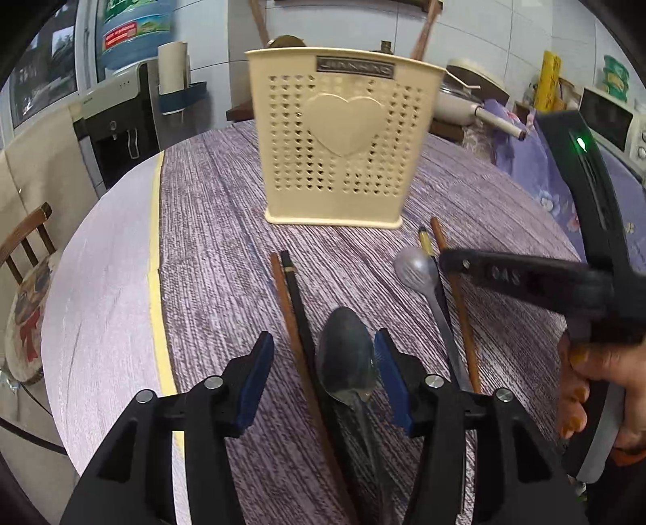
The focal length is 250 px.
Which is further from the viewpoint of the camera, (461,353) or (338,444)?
(461,353)

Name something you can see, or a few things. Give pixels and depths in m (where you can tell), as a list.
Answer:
- cream perforated utensil holder (342, 141): 0.165 m
- wooden chair (28, 242)
- water dispenser (116, 121)
- round table (101, 262)
- dark metal spoon (347, 363): 0.122 m

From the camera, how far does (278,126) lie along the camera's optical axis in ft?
0.508

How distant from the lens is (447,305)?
165 millimetres

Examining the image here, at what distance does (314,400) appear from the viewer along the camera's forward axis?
0.404 feet

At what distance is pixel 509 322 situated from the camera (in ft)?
0.524

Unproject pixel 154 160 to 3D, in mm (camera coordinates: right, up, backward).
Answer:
(-313, 204, -343)

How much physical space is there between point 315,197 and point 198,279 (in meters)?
0.118

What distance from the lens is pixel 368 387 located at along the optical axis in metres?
0.121

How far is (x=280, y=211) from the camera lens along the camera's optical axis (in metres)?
0.219

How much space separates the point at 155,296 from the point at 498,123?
87.0 cm

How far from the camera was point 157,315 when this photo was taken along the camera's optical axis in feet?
0.495

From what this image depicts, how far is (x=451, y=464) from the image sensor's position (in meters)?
0.039

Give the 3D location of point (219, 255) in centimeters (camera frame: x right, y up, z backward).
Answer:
(-8.7, 1.3, -19.3)

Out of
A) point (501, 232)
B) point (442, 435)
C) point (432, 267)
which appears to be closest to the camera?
point (442, 435)

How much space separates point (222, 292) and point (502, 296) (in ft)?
0.760

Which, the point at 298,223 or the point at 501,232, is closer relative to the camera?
the point at 298,223

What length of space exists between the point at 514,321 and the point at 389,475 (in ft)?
0.513
